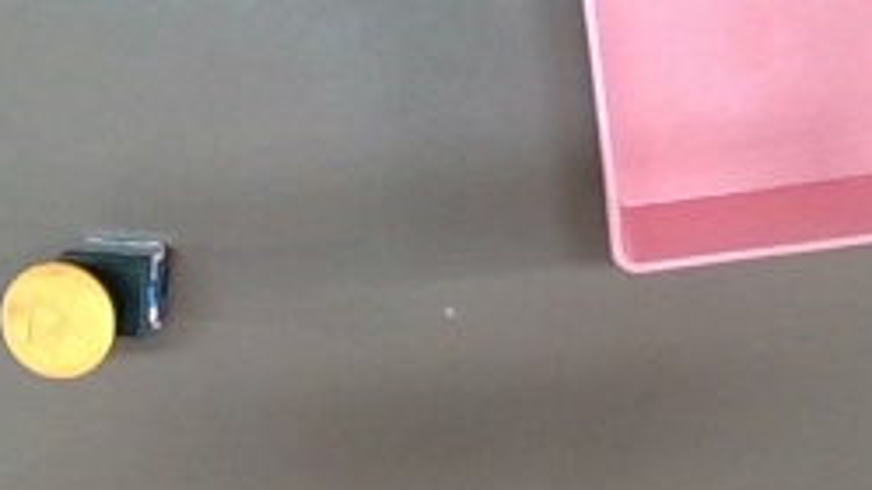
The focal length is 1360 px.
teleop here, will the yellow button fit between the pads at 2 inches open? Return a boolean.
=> true
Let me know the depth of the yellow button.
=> Looks like 16 inches.
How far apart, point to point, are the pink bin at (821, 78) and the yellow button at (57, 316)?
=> Straight line: 11 inches.
